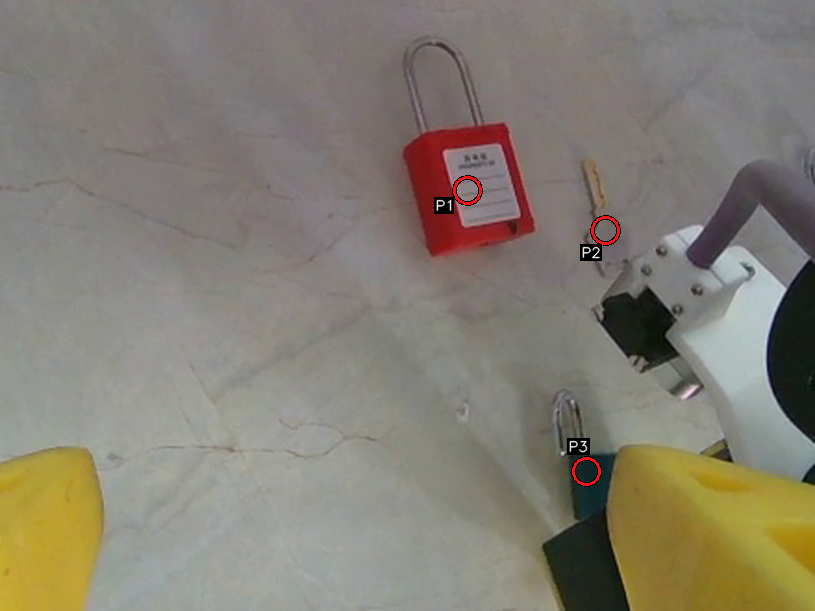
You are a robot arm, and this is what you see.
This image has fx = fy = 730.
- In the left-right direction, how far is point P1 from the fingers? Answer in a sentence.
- The arm's lateral step to align the jaws with point P1 is 1.7 inches right.
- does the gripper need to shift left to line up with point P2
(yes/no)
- no
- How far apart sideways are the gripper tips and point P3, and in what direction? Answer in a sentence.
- I need to move sideways to line up with point P3, and the move is 3.5 inches right.
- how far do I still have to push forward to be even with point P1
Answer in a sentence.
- Counting only the direction the gripper points, point P1 is ahead of the jaw tips by 7.1 inches.
